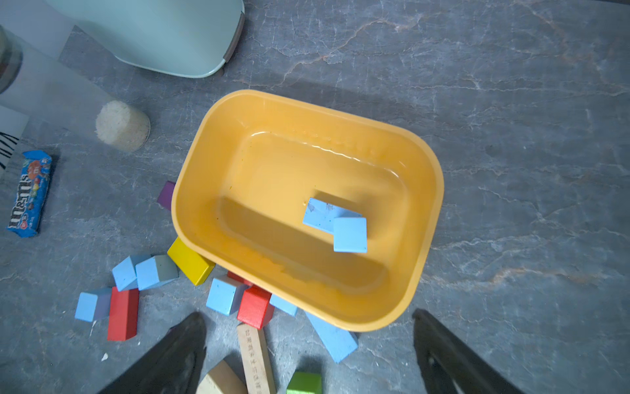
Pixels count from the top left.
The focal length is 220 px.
Question: Which way, left or right, should the blue building block @ (x=93, y=305) be dragged across the image to reach the yellow tub @ (x=279, y=151)?
[a] right
[b] left
Answer: a

Question: What horizontal direction, left or right, takes the pale blue block @ (x=320, y=214) to the blue building block @ (x=93, y=305) in this picture?
[a] right
[b] left
Answer: b

Question: The blue building block @ (x=93, y=305) stays where it is. Does the yellow tub @ (x=279, y=151) need to move up or down in the image to get there?
[a] down
[b] up
Answer: a

Question: Would moving the gripper ahead by 6 cm carry its fingertips past the pale blue block @ (x=320, y=214)?
[a] No
[b] Yes
Answer: a

